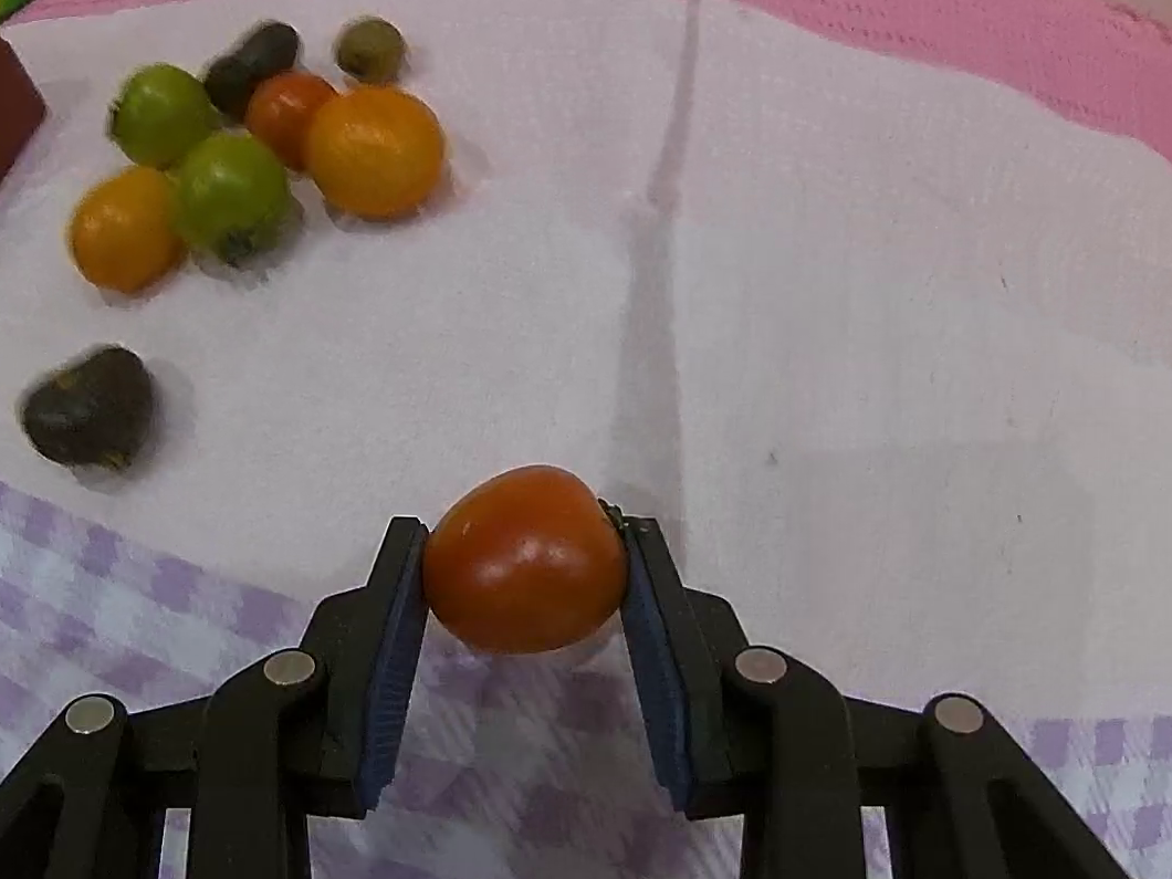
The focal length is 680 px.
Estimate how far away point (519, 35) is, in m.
0.24
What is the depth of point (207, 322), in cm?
18.1
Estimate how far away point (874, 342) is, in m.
0.17
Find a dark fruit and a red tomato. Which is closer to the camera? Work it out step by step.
Dark fruit: pixel (87, 411), depth ≈ 14.0 cm
Red tomato: pixel (524, 566), depth ≈ 10.1 cm
Comparison: 10.1 < 14.0
Closer: red tomato
